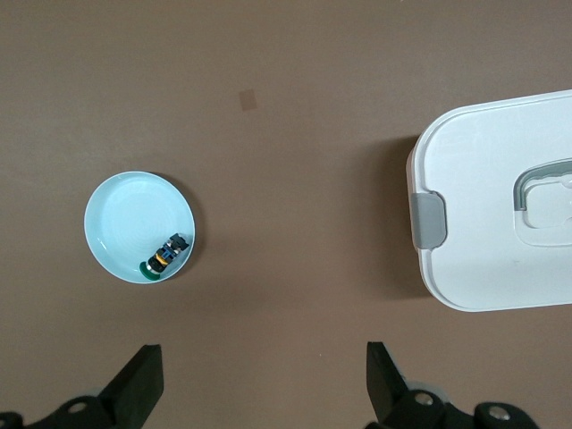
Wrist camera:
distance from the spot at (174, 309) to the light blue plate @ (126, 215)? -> 17.8 cm
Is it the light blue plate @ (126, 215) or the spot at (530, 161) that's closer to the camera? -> the spot at (530, 161)
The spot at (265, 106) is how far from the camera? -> 53.2 cm
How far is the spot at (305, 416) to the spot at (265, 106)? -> 52.7 cm
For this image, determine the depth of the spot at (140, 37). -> 53.0 cm
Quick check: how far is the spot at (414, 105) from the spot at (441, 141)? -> 17.0 cm
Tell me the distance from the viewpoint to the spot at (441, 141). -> 37.1 cm
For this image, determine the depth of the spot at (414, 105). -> 51.6 cm
